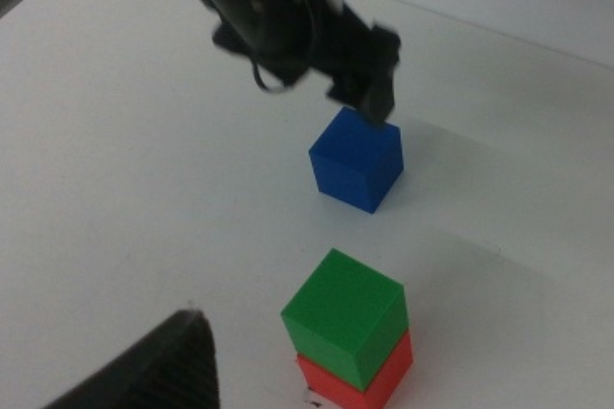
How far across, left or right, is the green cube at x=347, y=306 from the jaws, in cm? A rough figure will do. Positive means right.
-4

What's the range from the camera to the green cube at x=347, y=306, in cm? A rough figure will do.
41

